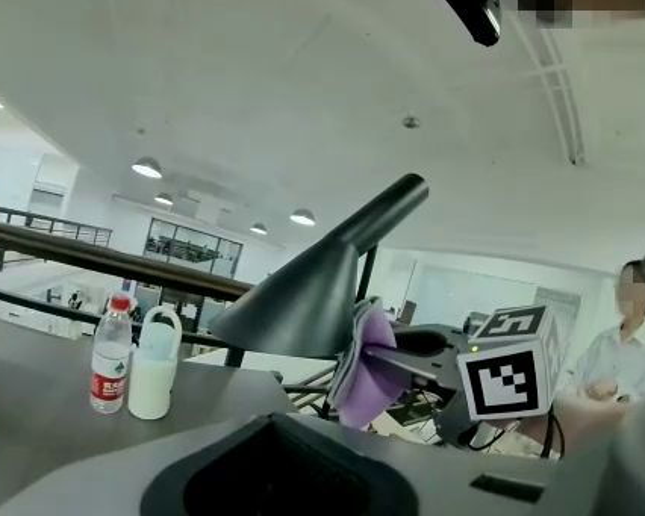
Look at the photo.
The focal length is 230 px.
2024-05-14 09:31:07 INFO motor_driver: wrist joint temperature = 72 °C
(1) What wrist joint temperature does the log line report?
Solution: 72 °C
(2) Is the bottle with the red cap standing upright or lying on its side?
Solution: The bottle with the red cap is standing upright.
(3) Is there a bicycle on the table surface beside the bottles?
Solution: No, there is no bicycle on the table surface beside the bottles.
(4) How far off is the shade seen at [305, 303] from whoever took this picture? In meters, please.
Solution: approximately 0.20 metres
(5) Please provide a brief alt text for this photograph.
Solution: Robotic gripper holding a purple cloth near a dark cone-shaped object indoors
